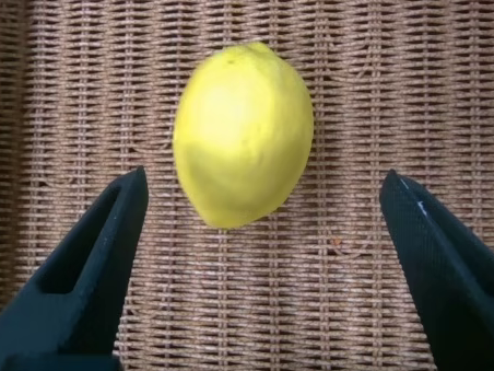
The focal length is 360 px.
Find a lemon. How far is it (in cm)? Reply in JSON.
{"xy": [243, 125], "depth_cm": 14.8}
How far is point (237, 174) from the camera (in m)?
0.152
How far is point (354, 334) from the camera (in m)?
0.193
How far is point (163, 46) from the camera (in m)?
0.214
